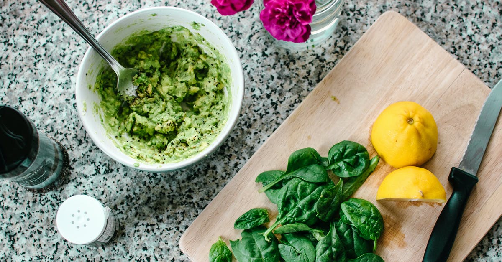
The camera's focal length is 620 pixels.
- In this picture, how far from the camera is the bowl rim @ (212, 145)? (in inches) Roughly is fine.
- 23 in.
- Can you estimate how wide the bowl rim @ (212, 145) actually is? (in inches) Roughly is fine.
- 6 in.
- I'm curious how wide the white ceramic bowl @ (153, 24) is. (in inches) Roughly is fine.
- 6 in.
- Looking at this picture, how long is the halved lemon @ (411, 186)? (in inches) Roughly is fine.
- 2 in.
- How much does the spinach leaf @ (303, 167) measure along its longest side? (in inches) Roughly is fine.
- 3 in.
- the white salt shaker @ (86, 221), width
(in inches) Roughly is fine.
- 2 in.
